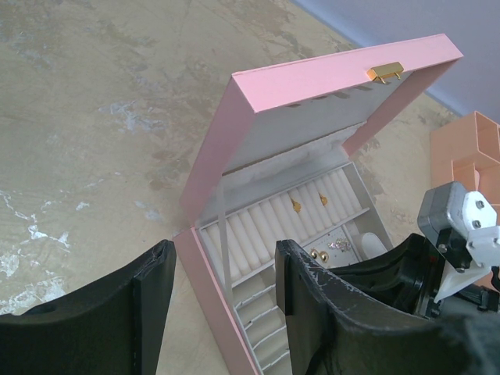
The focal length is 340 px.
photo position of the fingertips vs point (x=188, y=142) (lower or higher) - Lower
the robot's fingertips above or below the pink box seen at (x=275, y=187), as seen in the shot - Below
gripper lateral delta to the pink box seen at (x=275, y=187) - Right 4 centimetres
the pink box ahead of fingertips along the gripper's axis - 17 centimetres
